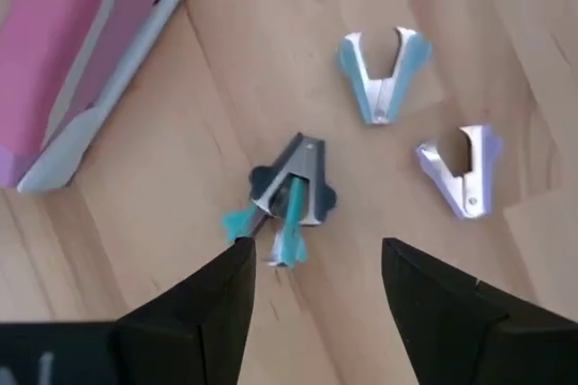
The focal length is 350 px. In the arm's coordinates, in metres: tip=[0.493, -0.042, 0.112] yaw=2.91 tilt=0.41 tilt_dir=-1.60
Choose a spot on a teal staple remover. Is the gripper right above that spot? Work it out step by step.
Teal staple remover: pixel (292, 197)
Spot straight below the gripper: (321, 234)
Gap right in the image ~ -0.016 m
Gap up in the image ~ 0.023 m
Image right, in the arm's axes = (cos(yaw), sin(yaw)) = (cos(2.91), sin(2.91)) = (-0.973, 0.230)
Image up, in the arm's axes = (-sin(yaw), cos(yaw)) = (-0.230, -0.973)
Move = gap right * image right + gap up * image up = -0.016 * (-0.973, 0.230) + 0.023 * (-0.230, -0.973) = (0.010, -0.026) m
New position = tip + move = (0.493, -0.042) + (0.010, -0.026) = (0.503, -0.068) m
Length of the move = sqrt(0.010**2 + (-0.026)**2) = 0.028 m
Lined up (within 0.02 m)? 0.028 >= 0.02, so no
